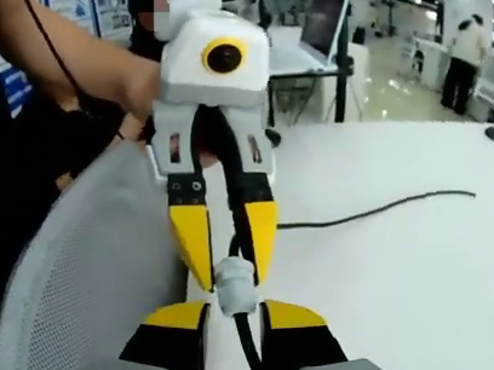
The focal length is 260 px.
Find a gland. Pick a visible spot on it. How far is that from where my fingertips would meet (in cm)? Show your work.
Where the fingertips would meet: at (232, 295), depth ≈ 12.5 cm
Gland: at (236, 287), depth ≈ 11.7 cm
Forward = object depth - fingertip depth = 11.7 - 12.5 = -0.8 cm
Right of the fingertips ≈ 0.2 cm
Down from the fingertips ≈ -0.9 cm
Distance = √(forward² + right² + down²) = √((-0.8)² + 0.2² + (-0.9)²) = 1.2 cm
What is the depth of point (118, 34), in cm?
231.3
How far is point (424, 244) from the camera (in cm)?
29.0
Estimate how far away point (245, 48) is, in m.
0.149
